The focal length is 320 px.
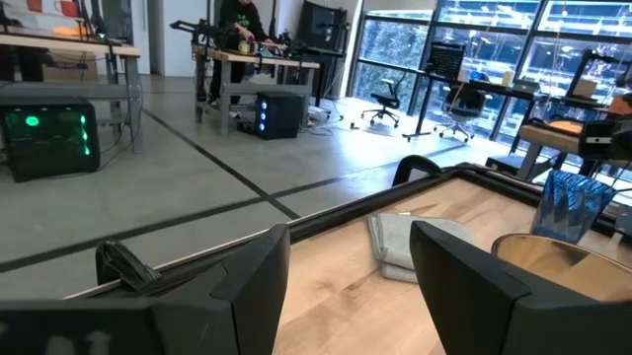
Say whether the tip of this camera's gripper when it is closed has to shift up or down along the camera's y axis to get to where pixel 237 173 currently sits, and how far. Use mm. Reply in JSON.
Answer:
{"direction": "up", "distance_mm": 79}

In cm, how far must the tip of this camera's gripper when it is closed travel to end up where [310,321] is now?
22.6

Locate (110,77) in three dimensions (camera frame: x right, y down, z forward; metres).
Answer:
(-1.595, -0.789, 2.417)

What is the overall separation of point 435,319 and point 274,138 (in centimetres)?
347.1

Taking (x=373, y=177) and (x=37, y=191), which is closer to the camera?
(x=37, y=191)

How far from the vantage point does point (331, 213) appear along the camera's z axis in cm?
48.5

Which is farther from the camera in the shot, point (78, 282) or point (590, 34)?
point (590, 34)

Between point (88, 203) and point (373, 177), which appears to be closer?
point (88, 203)

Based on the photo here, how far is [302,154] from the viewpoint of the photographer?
10.326ft

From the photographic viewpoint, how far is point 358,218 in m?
0.51

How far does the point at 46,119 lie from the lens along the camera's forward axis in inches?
76.54

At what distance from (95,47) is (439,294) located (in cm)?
257.5

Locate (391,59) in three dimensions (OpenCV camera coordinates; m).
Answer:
(1.183, -1.980, 5.210)

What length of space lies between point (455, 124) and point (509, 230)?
4.42m

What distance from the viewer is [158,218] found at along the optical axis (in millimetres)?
1819

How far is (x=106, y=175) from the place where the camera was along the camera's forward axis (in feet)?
7.20

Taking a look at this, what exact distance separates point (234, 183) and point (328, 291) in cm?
211.9

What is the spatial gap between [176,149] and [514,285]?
303.9 cm

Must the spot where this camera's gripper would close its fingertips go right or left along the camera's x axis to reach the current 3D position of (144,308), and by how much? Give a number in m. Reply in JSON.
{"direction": "left", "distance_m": 0.029}

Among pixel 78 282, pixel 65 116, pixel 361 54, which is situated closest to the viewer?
pixel 78 282

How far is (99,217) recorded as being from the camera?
175.3cm

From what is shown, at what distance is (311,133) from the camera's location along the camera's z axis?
3.85m

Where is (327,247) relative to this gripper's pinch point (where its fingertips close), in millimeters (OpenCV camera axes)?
(1, 68, 311)

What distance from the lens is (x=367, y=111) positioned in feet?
17.06

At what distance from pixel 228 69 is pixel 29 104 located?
5.237 feet

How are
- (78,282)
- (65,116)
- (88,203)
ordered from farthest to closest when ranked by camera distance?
(65,116), (88,203), (78,282)

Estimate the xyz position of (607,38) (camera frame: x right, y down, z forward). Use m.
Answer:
(3.165, -1.556, 3.477)
